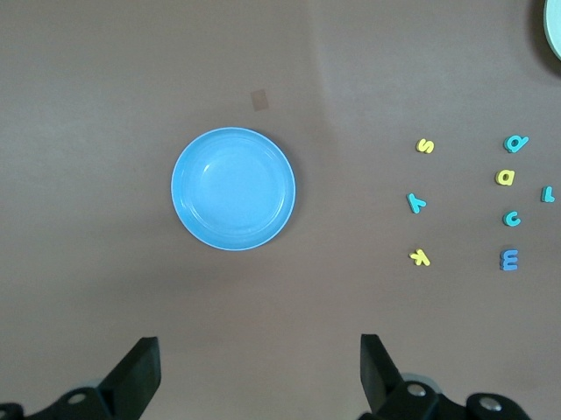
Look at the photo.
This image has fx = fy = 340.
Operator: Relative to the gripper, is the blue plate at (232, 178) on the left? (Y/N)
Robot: Y.
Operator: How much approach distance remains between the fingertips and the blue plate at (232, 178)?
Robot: ~400 mm.
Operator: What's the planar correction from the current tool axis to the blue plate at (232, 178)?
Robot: Left by 73 mm; up by 84 mm.
